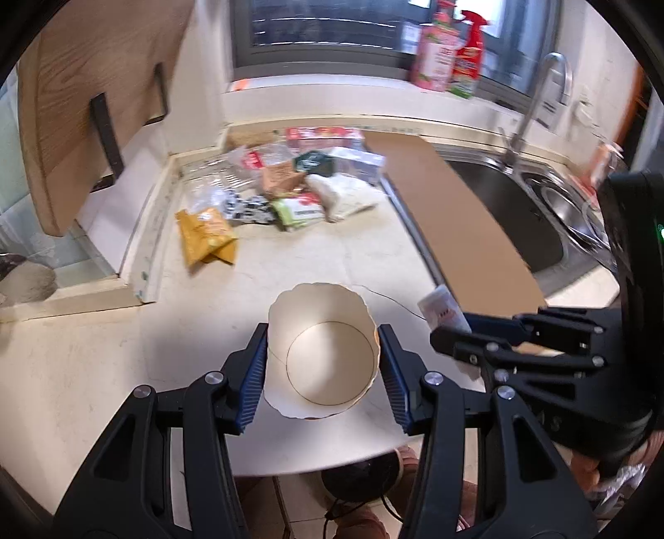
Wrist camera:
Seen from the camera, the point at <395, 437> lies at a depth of 0.180 m.
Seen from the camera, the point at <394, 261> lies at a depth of 0.295 m.
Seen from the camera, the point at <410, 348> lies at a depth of 0.232 m.
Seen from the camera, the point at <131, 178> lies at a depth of 0.242 m.
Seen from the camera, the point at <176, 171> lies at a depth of 0.370 m.
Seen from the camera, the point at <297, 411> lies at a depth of 0.090 m.
